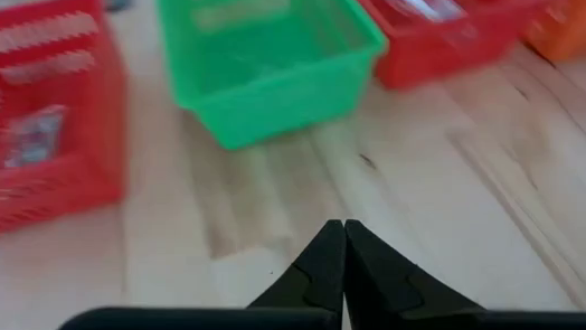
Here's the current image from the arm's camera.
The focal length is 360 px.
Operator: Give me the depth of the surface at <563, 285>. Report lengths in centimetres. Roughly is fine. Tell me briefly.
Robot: 16 cm.
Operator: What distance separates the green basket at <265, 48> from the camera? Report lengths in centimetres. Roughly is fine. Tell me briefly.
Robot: 28 cm, roughly.
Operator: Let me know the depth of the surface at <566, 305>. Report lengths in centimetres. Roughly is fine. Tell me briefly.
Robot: The camera is 16 cm from the surface at <566, 305>.
